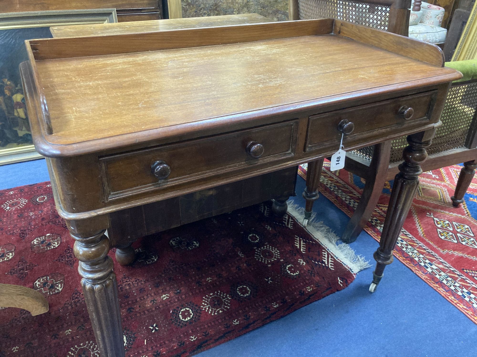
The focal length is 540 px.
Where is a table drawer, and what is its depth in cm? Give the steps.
Location: (195, 158)
Endpoints: (102, 180), (295, 135)
Apparent size = sqrt((295 - 102)**2 + (180 - 135)**2) = 198 px
Actual size ~ 42.0 cm
Distance from the camera = focal length * actual size / apparent size = 540 * 42.0 / 198 = 114.5 cm
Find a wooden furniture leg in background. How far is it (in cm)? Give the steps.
Location: (400, 200)
Endpoints: (372, 291), (422, 131)
Apparent size = sqrt((422 - 372)**2 + (291 - 131)**2) = 168 px
Actual size ~ 48.1 cm
Distance from the camera = focal length * actual size / apparent size = 540 * 48.1 / 168 = 154.6 cm
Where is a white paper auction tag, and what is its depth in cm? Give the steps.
Location: (338, 157)
Endpoints: (334, 170), (344, 134)
Apparent size = sqrt((344 - 334)**2 + (170 - 134)**2) = 37 px
Actual size ~ 9.3 cm
Distance from the camera = focal length * actual size / apparent size = 540 * 9.3 / 37 = 135.7 cm
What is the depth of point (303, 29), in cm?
164.6
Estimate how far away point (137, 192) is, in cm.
111.4
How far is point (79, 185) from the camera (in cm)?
105.4
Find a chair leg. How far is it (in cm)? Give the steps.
Location: (369, 191)
Endpoints: (350, 242), (389, 140)
Apparent size = sqrt((389 - 350)**2 + (242 - 140)**2) = 109 px
Actual size ~ 37.4 cm
Distance from the camera = focal length * actual size / apparent size = 540 * 37.4 / 109 = 185.3 cm
